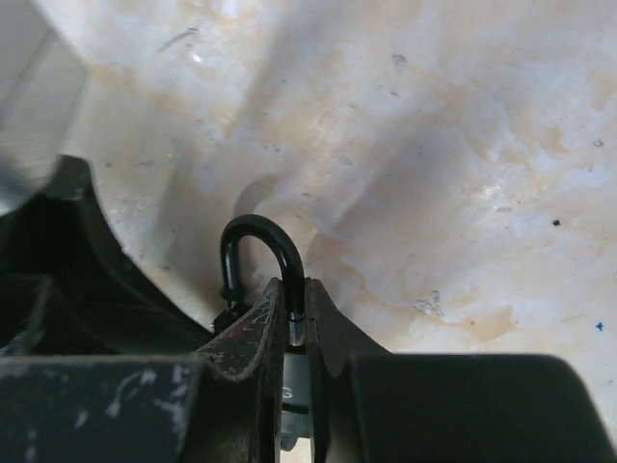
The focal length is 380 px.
### By what amount is pixel (137, 274) deeper than pixel (505, 170)?
2.0 centimeters

### Pixel (109, 72) — depth?
15.8 centimeters

### Guess how far pixel (322, 249) is from the lens.
16.2 centimeters

